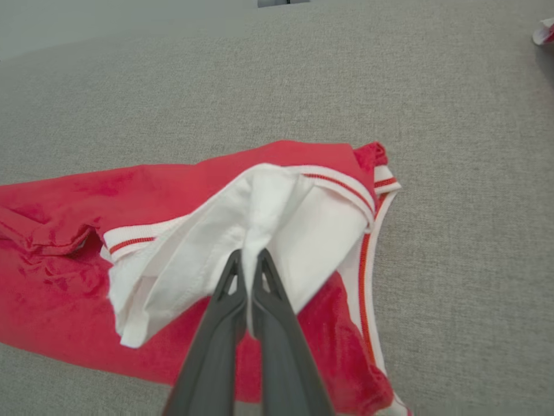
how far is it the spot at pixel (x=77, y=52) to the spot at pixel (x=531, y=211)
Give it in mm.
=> Approx. 561 millimetres.
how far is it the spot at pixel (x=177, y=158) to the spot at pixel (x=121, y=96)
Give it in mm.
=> Approx. 135 millimetres.
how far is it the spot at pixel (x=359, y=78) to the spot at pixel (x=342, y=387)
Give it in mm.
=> Approx. 228 millimetres.
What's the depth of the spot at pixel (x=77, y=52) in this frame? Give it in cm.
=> Approx. 41.4 centimetres.
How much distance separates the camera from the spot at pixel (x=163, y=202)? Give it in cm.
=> Approx. 16.8 centimetres.
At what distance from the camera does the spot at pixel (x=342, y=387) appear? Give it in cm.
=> Approx. 12.0 centimetres.
